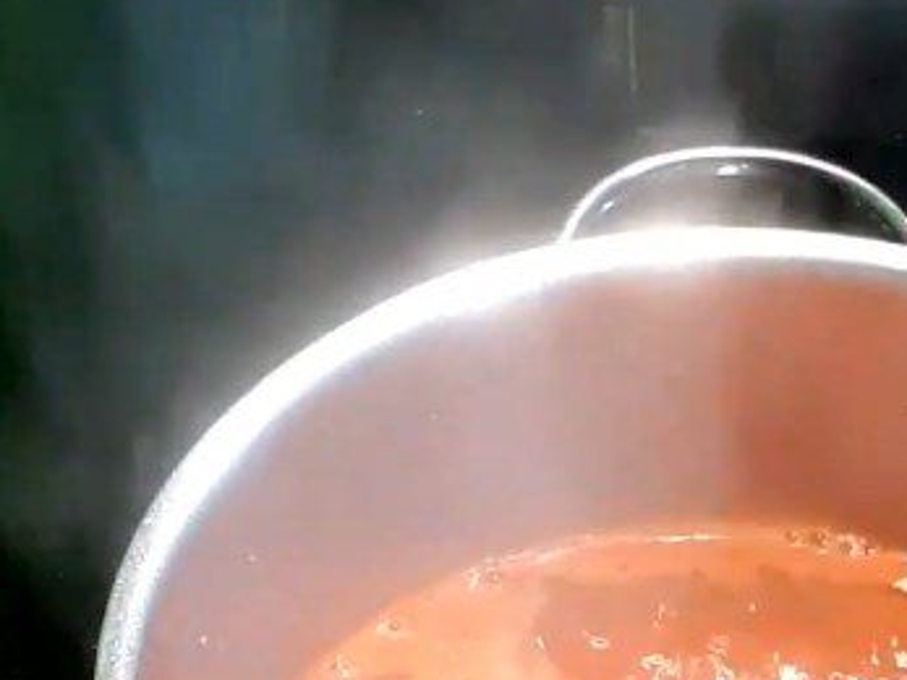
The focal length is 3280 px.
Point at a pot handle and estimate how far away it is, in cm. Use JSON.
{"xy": [741, 168], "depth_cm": 82.3}
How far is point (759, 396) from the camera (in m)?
0.790
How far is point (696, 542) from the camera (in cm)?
82.1
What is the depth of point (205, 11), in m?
0.881
